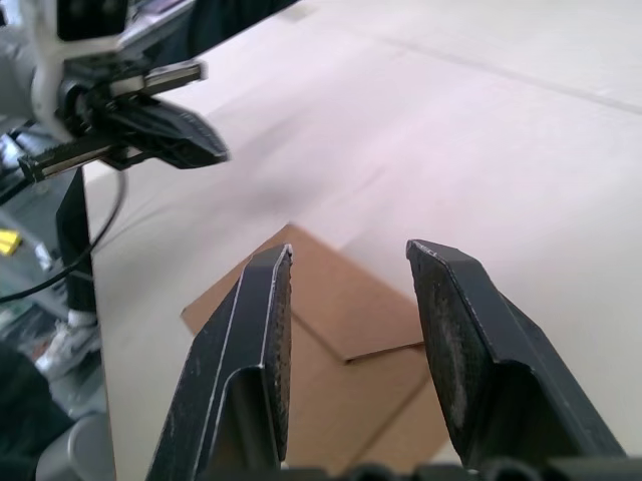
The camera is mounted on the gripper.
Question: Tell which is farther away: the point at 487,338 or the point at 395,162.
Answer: point at 395,162

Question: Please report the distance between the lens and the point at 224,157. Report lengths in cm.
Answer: 20.9

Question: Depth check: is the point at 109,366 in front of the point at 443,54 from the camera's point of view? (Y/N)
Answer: Y

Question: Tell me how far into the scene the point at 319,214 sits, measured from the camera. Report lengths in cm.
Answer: 27.4

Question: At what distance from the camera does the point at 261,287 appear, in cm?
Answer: 7.3

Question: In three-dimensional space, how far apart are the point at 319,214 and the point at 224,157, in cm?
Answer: 8.6

